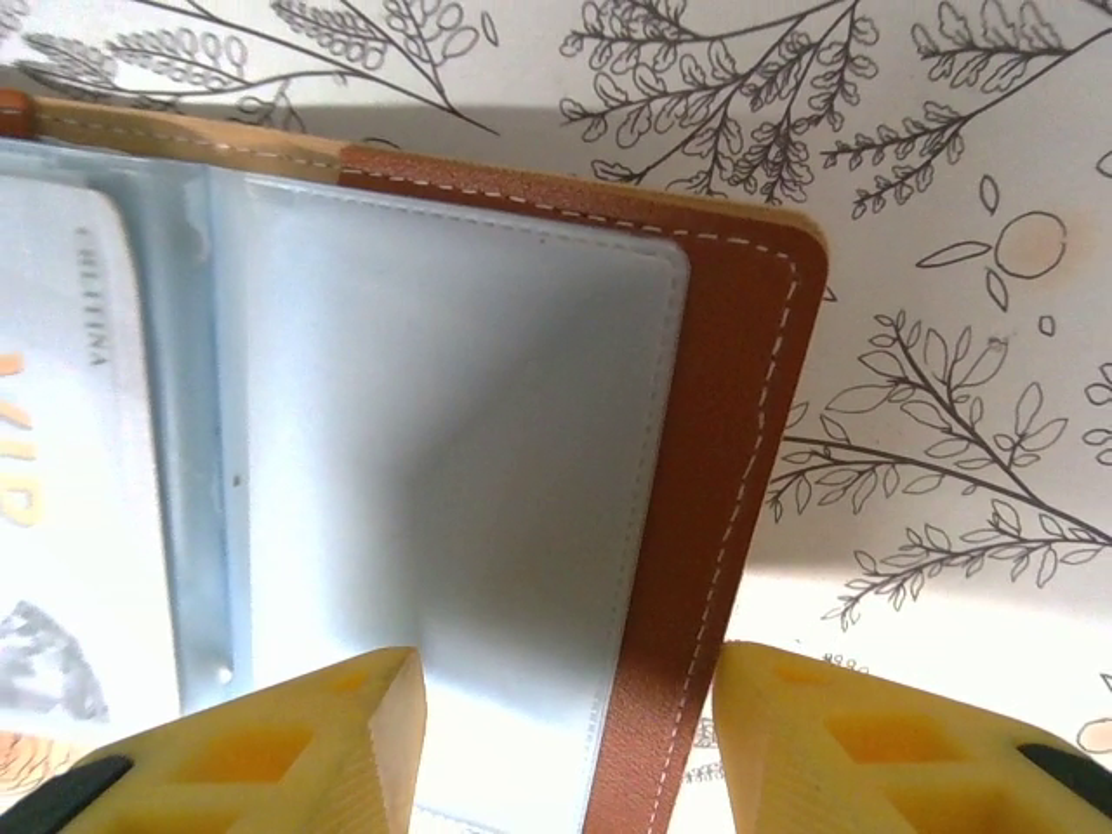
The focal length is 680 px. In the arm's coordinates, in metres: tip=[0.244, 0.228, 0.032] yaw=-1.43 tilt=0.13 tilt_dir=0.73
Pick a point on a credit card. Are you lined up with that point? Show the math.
Credit card: at (52, 523)
Going straight down, the gripper lands at: (569, 675)
Gap right in the picture ≈ -0.077 m
Gap up in the picture ≈ 0.018 m
Picture right, in the arm's axes = (cos(yaw), sin(yaw)) = (cos(-1.43), sin(-1.43)) = (0.140, -0.990)
Picture up, in the arm's axes = (-sin(yaw), cos(yaw)) = (0.990, 0.140)
Move = gap right · picture right + gap up · picture up = -0.077 · (0.140, -0.990) + 0.018 · (0.990, 0.140) = (0.007, 0.079) m
New position = tip + move = (0.244, 0.228) + (0.007, 0.079) = (0.251, 0.307) m
Length of the move = √(0.007² + 0.079²) = 0.079 m
Lined up (within 0.02 m)? 0.079 ≥ 0.02, so no
